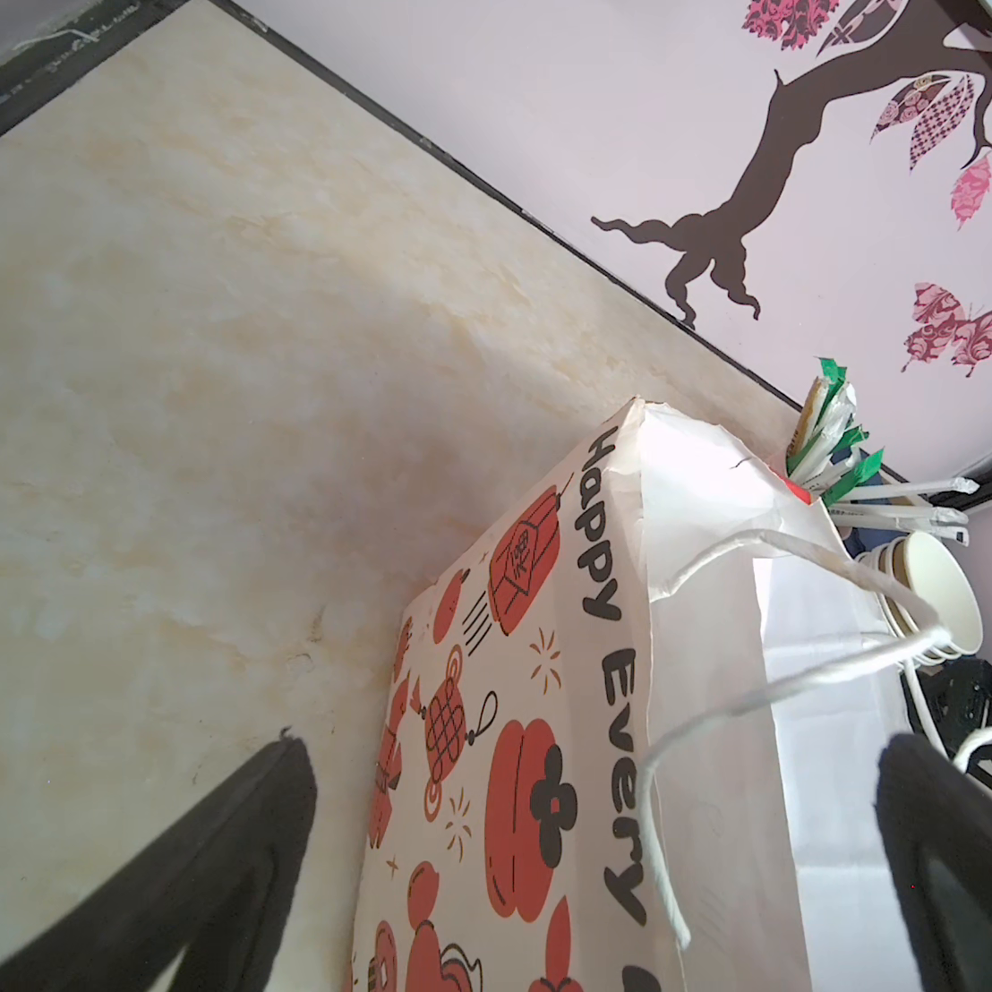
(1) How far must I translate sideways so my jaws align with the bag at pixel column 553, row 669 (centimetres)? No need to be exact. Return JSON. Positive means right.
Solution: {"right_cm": -1}
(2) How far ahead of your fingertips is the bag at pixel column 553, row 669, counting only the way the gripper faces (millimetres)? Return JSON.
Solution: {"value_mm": 89}
